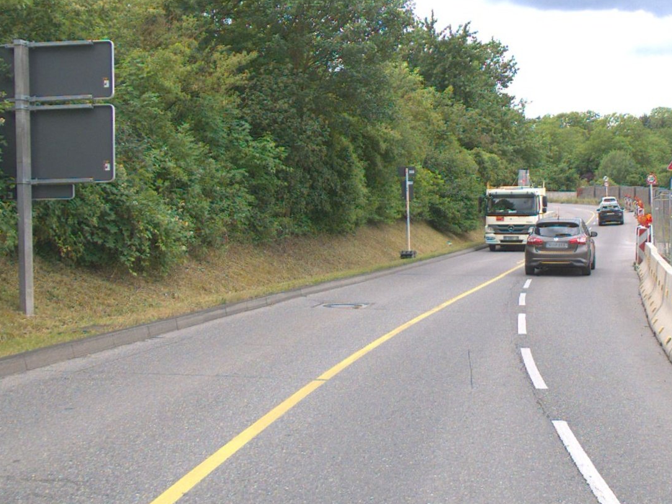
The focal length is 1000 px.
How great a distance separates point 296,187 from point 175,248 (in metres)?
6.88

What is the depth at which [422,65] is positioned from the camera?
6249 cm

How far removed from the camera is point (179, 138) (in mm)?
22215

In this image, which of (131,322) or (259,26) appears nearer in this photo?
(131,322)

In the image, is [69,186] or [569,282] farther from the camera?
[569,282]

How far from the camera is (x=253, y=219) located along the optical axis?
25.0 metres

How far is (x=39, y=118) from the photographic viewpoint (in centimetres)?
1404

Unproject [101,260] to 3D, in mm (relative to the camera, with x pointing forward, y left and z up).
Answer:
(17421, 3998, -139)

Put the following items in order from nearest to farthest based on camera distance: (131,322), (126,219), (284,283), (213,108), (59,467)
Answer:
(59,467)
(131,322)
(126,219)
(284,283)
(213,108)

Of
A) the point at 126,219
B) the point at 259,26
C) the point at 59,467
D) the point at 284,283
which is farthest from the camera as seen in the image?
the point at 259,26

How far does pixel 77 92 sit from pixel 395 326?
5407 mm

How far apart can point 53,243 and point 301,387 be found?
8.48 metres

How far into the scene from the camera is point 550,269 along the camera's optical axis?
2822 cm

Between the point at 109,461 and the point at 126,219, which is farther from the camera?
the point at 126,219

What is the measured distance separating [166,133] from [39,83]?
289 inches

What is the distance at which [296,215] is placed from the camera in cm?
2860

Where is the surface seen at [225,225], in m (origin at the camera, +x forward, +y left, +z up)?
(21.67, 2.35, 0.54)

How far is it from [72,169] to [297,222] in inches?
579

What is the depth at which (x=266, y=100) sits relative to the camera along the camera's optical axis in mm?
25983

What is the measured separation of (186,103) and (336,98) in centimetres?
621

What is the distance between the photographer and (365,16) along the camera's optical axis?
25232 millimetres

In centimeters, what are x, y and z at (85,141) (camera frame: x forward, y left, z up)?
(1393, 342, 145)

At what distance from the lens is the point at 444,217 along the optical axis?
46.7 meters
